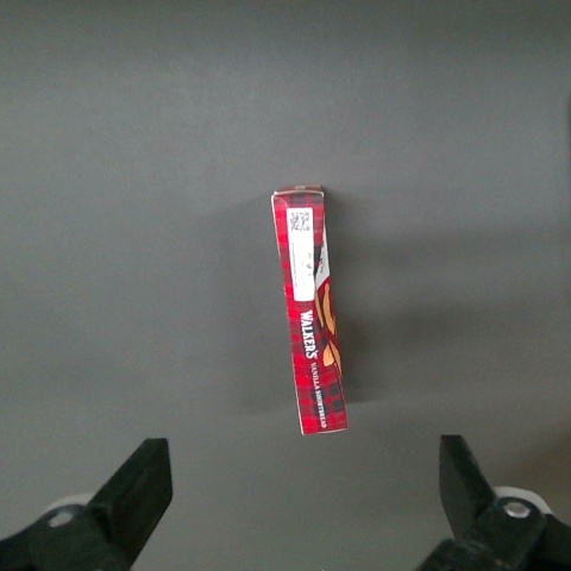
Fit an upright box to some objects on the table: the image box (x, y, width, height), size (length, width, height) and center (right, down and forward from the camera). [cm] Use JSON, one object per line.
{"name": "red plaid cookie box", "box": [272, 186, 75, 248], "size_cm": [21.2, 4.0, 11.1], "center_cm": [2.4, 1.6, 42.4]}

